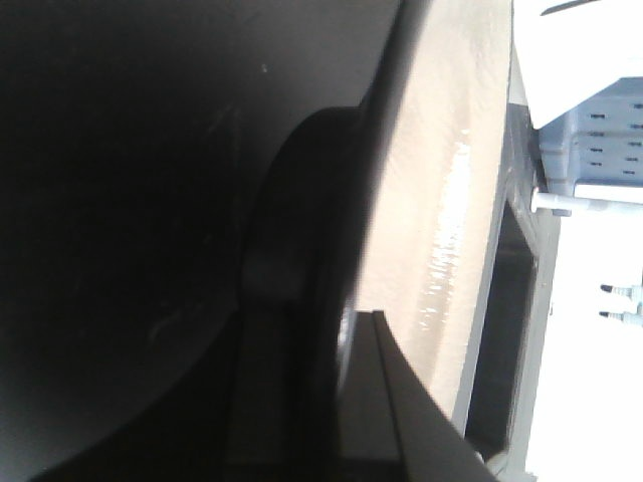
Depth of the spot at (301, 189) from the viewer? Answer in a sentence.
Measured from the camera, the spot at (301, 189) is 10.7cm away.
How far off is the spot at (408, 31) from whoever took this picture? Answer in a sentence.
The range from the camera to the spot at (408, 31) is 9.3cm.
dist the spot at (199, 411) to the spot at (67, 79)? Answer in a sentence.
The distance separating the spot at (199, 411) and the spot at (67, 79) is roughly 8.2cm.
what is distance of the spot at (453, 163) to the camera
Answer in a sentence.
Measured from the camera, the spot at (453, 163) is 23.4cm away.
